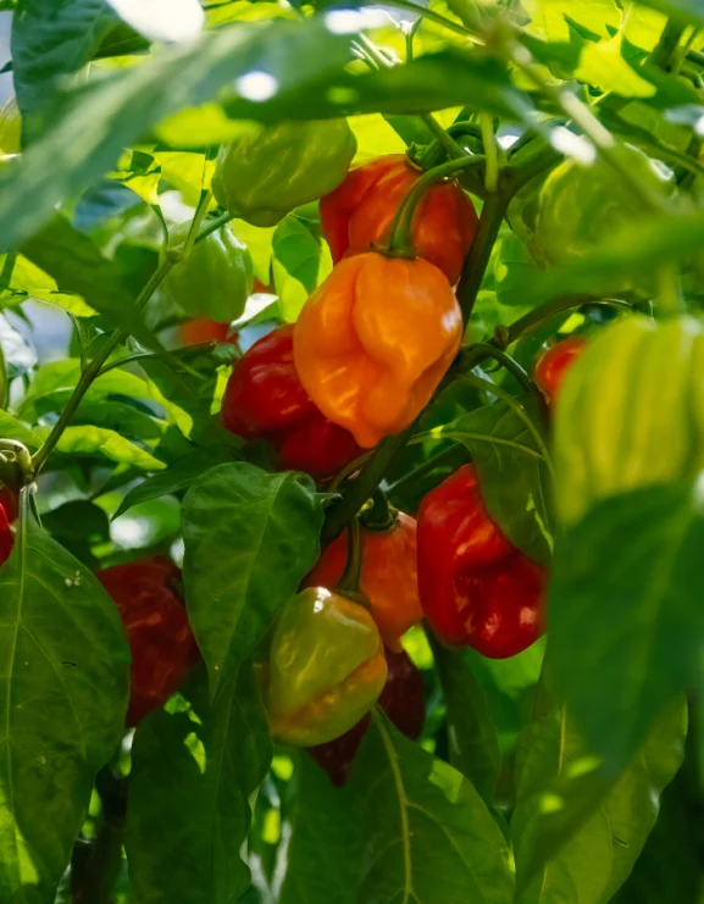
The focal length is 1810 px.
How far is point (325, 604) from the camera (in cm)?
47.6
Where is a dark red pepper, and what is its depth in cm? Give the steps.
Position in the image: (475, 575)
Opposite edges: (438, 487), (509, 655)
Size in the image = sqrt((509 - 438)^2 + (655 - 487)^2) = 182 px
Physical size: about 5.2 cm
Depth = focal length * physical size / size in the image = 1810 * 5.2 / 182 = 51.7 cm
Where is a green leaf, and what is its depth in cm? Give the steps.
Position in the image: (244, 555)
Opposite edges: (212, 692), (264, 472)
Size in the image = sqrt((264 - 212)^2 + (692 - 472)^2) = 226 px
Physical size: about 5.4 cm
Depth = focal length * physical size / size in the image = 1810 * 5.4 / 226 = 43.2 cm
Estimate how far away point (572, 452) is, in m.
0.320
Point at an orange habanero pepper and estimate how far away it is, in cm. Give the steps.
Position in the image: (377, 342)
Opposite edges: (345, 427), (414, 259)
Size in the image = sqrt((414 - 345)^2 + (427 - 259)^2) = 182 px
Physical size: about 4.5 cm
Depth = focal length * physical size / size in the image = 1810 * 4.5 / 182 = 44.8 cm
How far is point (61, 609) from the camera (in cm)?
45.8
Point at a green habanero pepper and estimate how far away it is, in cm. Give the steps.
Position in the image: (321, 667)
Opposite edges: (301, 746), (339, 594)
Size in the image = sqrt((339 - 301)^2 + (746 - 594)^2) = 157 px
Physical size: about 4.1 cm
Depth = focal length * physical size / size in the image = 1810 * 4.1 / 157 = 47.3 cm
